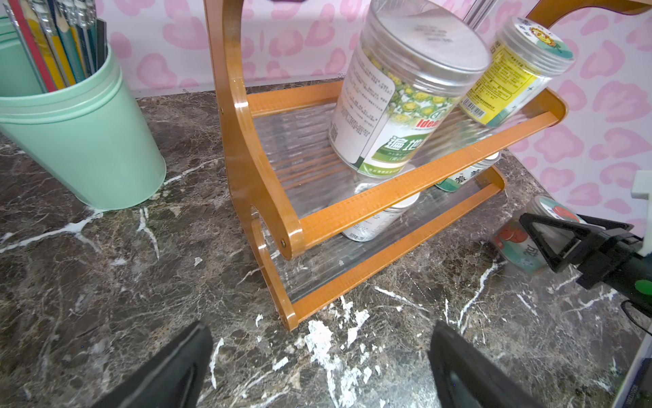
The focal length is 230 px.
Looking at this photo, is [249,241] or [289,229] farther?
[249,241]

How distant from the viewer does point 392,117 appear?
6.13 inches

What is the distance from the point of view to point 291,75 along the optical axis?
0.509m

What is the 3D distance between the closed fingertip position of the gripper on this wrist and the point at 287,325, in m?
0.175

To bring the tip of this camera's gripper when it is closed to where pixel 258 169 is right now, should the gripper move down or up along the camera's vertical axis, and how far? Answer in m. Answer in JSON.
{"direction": "up", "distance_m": 0.072}

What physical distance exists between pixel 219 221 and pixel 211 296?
3.62 inches

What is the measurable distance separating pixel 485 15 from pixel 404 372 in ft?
2.665

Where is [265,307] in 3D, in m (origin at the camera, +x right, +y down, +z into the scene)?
(-0.065, 0.119, 0.279)

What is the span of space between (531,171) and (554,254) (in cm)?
44.3

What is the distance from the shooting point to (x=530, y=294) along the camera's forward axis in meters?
0.387

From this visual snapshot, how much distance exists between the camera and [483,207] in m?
0.458

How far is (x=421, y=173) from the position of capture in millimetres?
222

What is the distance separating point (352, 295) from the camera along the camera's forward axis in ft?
1.025

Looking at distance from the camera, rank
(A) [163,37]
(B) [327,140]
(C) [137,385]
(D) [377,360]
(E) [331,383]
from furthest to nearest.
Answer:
(A) [163,37]
(D) [377,360]
(E) [331,383]
(B) [327,140]
(C) [137,385]

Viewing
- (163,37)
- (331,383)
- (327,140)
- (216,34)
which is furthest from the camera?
(163,37)

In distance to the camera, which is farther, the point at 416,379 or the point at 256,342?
the point at 416,379

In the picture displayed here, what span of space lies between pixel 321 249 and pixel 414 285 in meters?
0.151

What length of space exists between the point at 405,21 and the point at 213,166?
0.306 m

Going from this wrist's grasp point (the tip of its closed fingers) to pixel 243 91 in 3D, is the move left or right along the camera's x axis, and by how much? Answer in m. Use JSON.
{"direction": "left", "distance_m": 0.052}

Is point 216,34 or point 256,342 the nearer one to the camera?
point 216,34

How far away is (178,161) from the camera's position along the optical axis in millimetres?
341

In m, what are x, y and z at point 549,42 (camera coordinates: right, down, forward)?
(0.248, -0.161, 0.244)

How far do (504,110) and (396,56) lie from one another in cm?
23.6

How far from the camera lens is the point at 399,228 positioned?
0.380 m

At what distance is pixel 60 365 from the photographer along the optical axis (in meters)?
0.215

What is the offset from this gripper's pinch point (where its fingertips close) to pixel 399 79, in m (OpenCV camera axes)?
(0.049, -0.121, 0.042)

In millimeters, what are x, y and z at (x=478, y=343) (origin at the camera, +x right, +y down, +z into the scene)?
(229, 187, 325)
